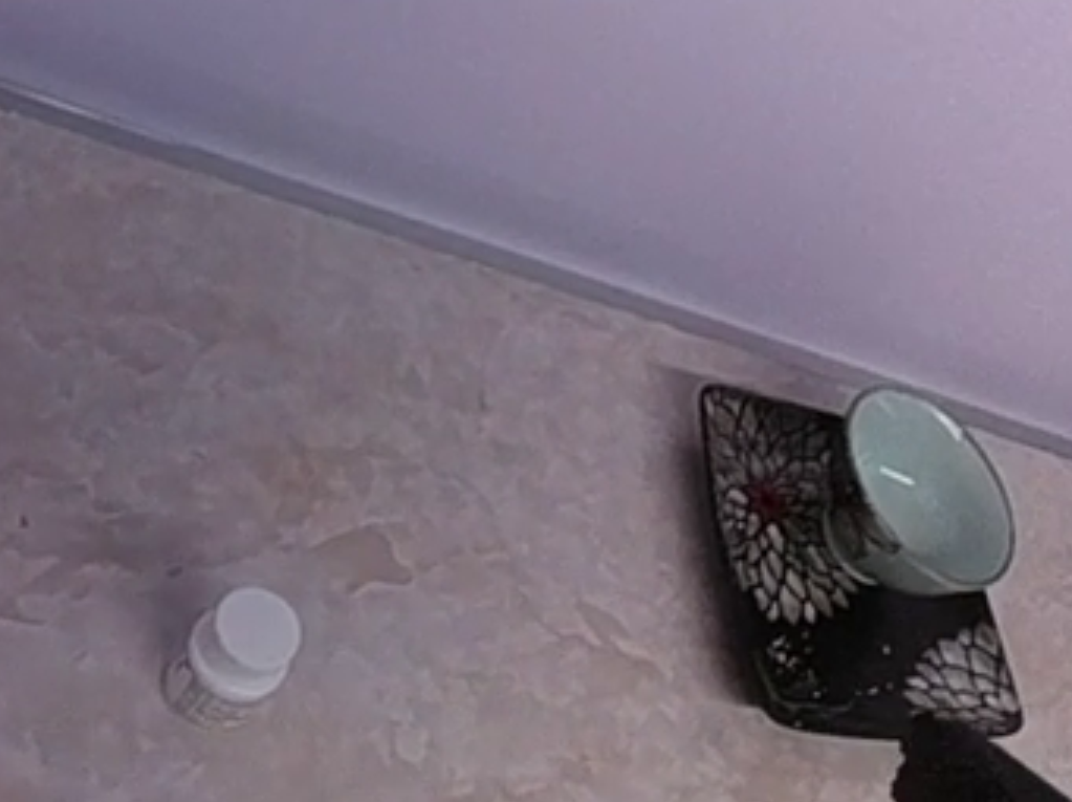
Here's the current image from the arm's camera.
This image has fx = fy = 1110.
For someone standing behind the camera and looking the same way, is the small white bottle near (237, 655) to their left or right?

left

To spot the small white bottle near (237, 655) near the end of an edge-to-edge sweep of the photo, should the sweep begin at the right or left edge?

right

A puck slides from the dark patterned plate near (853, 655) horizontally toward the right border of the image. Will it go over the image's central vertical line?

no

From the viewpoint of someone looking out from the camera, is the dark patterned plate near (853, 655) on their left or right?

right

